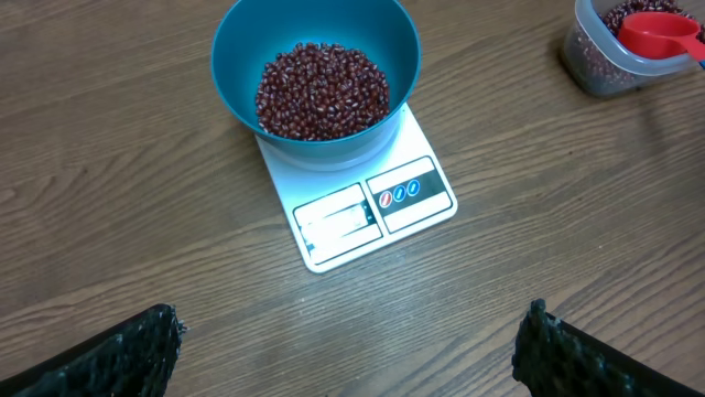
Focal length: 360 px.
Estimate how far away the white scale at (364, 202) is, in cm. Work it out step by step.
True span ≈ 15.1 cm
Edge pixels: (283, 208), (432, 150)
Apparent span = sqrt((432 - 283)^2 + (208 - 150)^2) = 160 px
Distance from the camera = focal length * true span / apparent span = 360 * 15.1 / 160 = 34.0 cm
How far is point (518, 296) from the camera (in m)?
0.325
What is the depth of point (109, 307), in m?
0.315
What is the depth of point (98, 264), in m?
0.327
